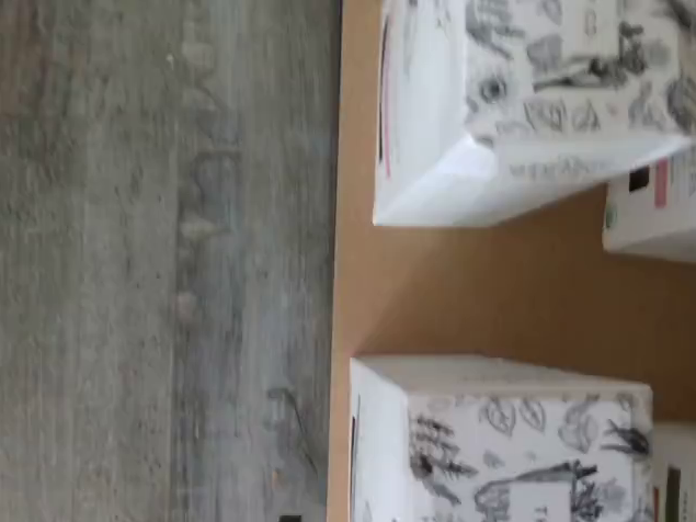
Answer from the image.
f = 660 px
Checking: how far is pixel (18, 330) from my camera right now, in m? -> 0.394m
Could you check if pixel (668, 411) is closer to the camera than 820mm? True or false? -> true
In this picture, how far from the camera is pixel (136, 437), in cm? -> 39.7cm
